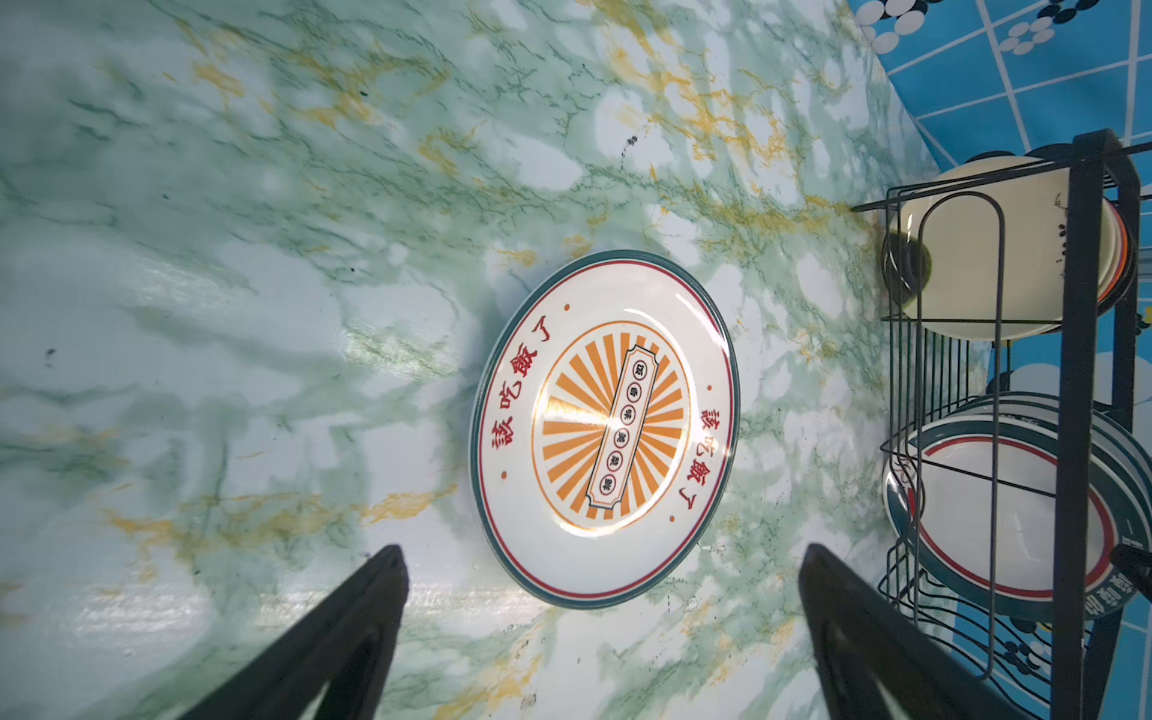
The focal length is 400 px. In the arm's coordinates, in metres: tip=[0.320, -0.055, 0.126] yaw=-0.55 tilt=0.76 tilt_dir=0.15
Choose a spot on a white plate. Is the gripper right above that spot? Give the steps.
White plate: at (605, 431)
Going straight down, the gripper lands at: (465, 463)
Error right in the image ≈ 0.082 m
Error up in the image ≈ 0.000 m
Image right, in the arm's axes = (cos(yaw), sin(yaw)) = (cos(-0.55), sin(-0.55)) = (0.853, -0.523)
Image up, in the arm's axes = (-sin(yaw), cos(yaw)) = (0.523, 0.853)
Move = error right * image right + error up * image up = 0.082 * (0.853, -0.523) + 0.000 * (0.523, 0.853) = (0.070, -0.043) m
Goal = tip + move = (0.320, -0.055) + (0.070, -0.043) = (0.390, -0.098) m
Distance to move = sqrt(0.070^2 + (-0.043)^2) = 0.082 m
Lined up (within 0.02 m)? 0.082 >= 0.02, so no
